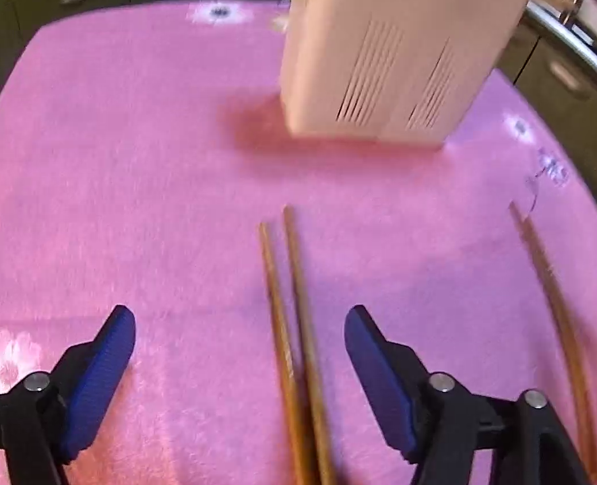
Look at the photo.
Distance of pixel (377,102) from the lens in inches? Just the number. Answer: 8.3
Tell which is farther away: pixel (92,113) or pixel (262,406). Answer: pixel (92,113)
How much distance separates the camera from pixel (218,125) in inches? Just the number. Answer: 8.7
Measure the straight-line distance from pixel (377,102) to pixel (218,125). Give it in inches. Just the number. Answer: 4.2
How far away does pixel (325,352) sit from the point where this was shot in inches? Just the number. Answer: 6.4
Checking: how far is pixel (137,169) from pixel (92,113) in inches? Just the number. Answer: 2.7
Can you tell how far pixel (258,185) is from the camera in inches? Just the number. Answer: 8.0
